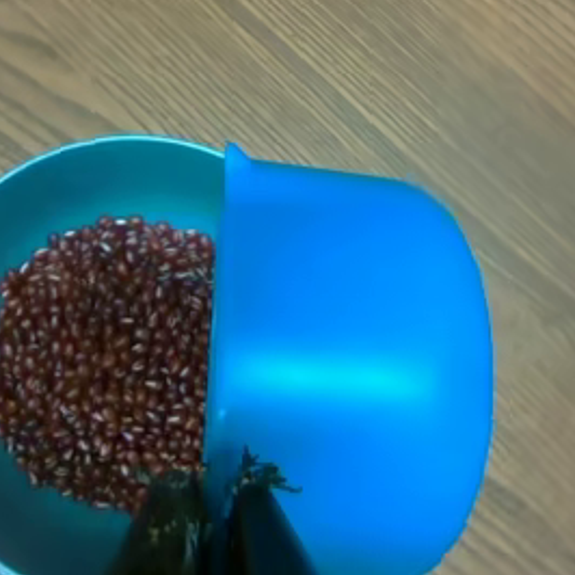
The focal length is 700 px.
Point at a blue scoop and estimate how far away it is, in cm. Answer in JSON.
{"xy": [351, 366], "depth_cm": 9.6}
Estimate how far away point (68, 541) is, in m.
0.270
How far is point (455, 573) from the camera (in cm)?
35.3
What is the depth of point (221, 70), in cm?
38.3
